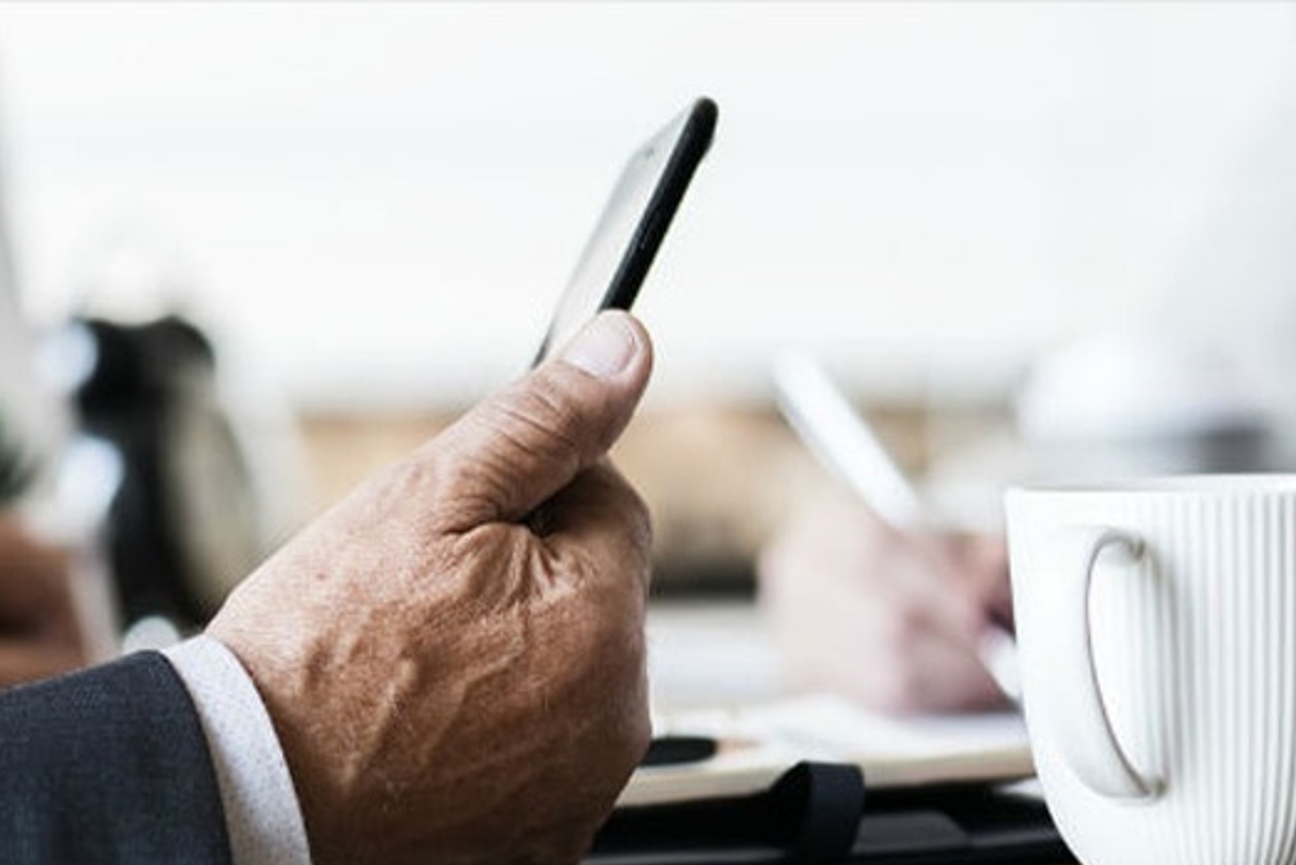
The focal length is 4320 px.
Work out how far the smartphone near (633, 224) is from the pen near (873, 479). 40.0 centimetres
What's the range from the camera to the pen near (873, 479)? 140.0 centimetres
How much is the distance from the white ceramic mug near (1215, 672) to the black notebook cover near (816, 836)? 12.1 centimetres
From this vantage point, how far off is the open notepad near (823, 801)? 102.2 centimetres
distance camera the smartphone near (633, 224) 101.1 centimetres
